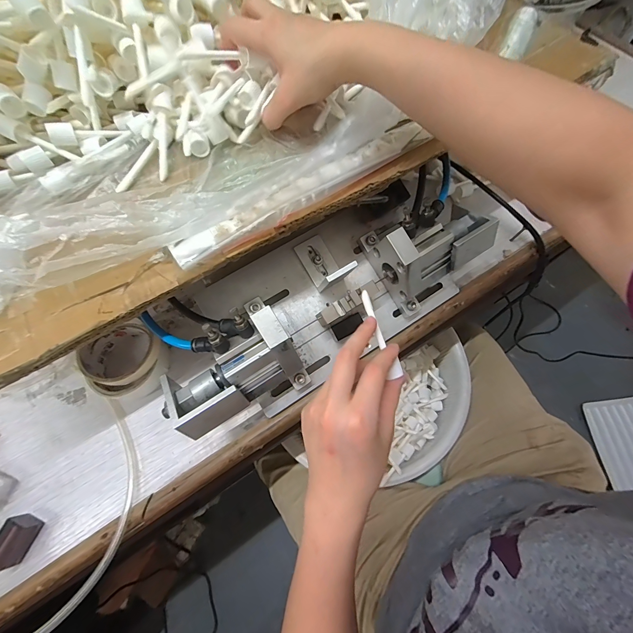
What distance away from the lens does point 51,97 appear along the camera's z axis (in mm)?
282

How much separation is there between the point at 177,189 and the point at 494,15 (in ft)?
1.21

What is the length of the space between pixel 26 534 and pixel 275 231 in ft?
1.29

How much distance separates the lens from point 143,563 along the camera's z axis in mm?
816

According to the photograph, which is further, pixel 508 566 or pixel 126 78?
pixel 126 78

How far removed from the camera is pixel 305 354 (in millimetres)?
348

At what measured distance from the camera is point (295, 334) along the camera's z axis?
34.8 cm

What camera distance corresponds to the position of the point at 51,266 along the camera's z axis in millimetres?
226

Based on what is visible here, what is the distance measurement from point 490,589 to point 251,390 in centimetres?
23.6

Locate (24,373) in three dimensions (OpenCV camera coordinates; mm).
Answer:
(-225, 44, 234)

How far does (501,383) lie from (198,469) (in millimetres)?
493

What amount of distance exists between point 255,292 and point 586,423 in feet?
4.05

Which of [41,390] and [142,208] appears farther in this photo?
[41,390]

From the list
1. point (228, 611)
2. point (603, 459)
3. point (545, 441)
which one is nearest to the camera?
point (545, 441)

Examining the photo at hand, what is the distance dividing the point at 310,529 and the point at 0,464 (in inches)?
14.44

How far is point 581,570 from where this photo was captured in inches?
6.74

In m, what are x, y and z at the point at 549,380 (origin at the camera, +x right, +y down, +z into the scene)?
(0.813, 0.223, 1.057)

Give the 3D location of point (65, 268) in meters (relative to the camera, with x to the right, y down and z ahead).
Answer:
(-0.187, -0.036, 0.226)

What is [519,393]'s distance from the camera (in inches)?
20.01

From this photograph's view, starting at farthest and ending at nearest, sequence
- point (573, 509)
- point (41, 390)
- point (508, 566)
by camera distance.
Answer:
point (41, 390)
point (573, 509)
point (508, 566)

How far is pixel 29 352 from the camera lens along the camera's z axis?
23.2 cm

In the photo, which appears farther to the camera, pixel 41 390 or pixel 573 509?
pixel 41 390

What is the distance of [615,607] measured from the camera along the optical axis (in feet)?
0.51
